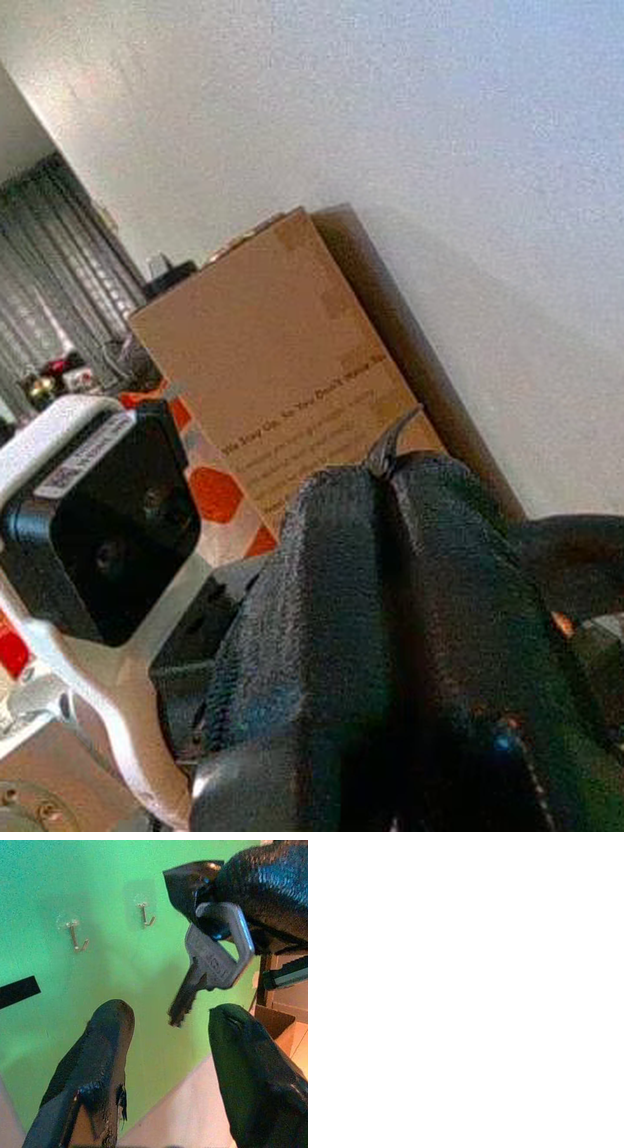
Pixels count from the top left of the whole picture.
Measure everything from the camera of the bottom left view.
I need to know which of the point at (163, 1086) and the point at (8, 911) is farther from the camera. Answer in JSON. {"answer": "point at (163, 1086)"}
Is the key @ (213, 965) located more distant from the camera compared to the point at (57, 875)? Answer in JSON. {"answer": false}
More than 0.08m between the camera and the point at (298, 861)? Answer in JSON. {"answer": false}
